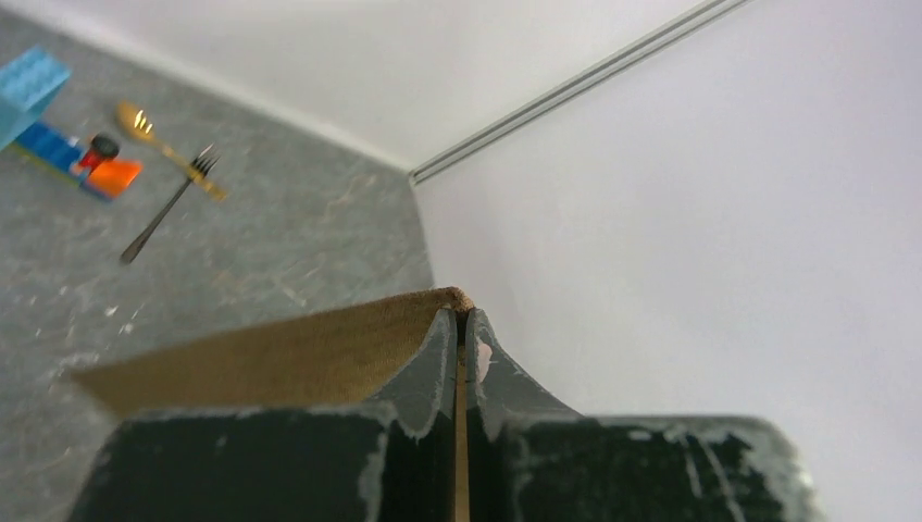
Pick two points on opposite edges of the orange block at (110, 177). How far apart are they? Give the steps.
True size ≈ 4.5 cm
Edge pixels: (97, 191), (127, 161)
Apparent size = sqrt((127 - 97)^2 + (191 - 161)^2) = 42 px
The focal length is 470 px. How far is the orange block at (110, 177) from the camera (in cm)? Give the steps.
Depth = focal length * true size / apparent size = 470 * 4.5 / 42 = 50.4 cm
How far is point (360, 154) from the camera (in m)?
0.96
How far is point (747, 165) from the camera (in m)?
0.77
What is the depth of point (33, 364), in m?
0.44
